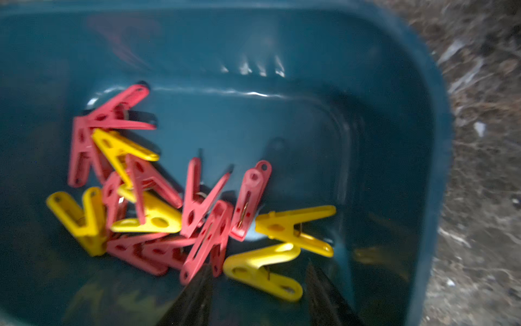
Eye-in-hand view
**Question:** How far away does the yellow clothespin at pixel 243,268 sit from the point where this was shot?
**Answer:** 13.7 centimetres.

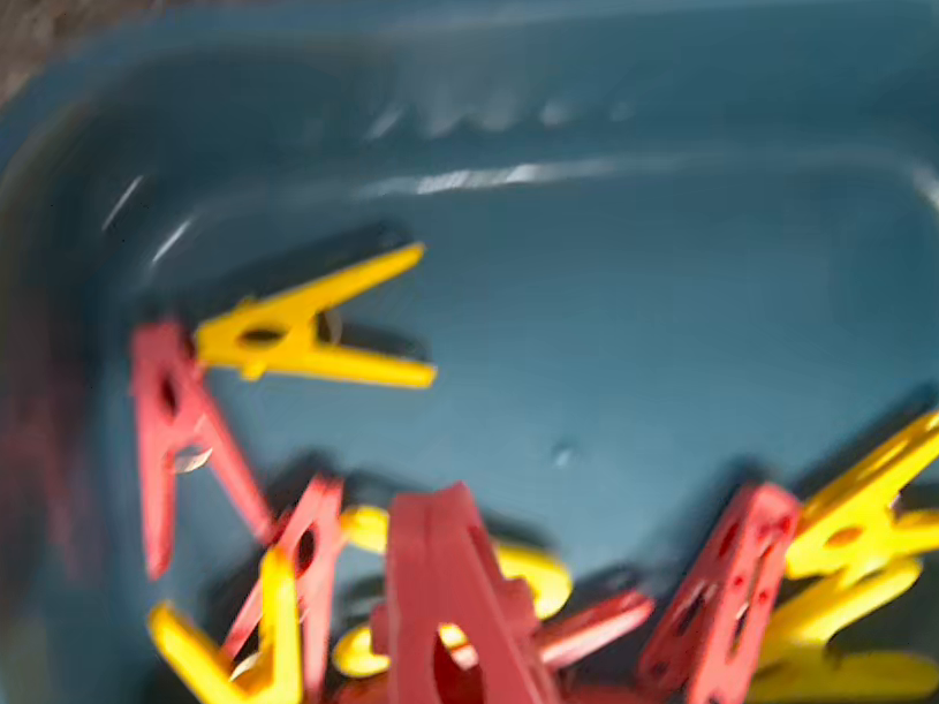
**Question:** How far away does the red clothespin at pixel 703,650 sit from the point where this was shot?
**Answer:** 18.2 centimetres.

